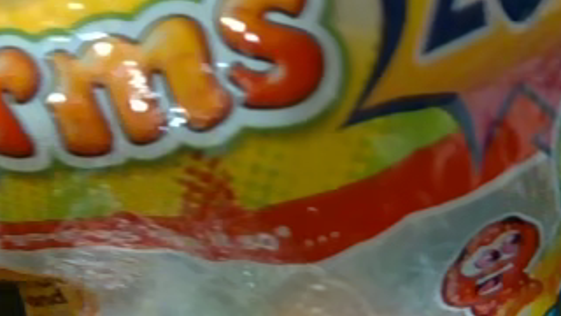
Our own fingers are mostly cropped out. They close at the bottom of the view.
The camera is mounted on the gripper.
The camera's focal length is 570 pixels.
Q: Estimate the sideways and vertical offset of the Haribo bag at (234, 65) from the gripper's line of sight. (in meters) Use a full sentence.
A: Pointing the fingers straight at the Haribo bag at (234, 65) calls for a shift of 0.004 meters to the left and 0.052 meters up.
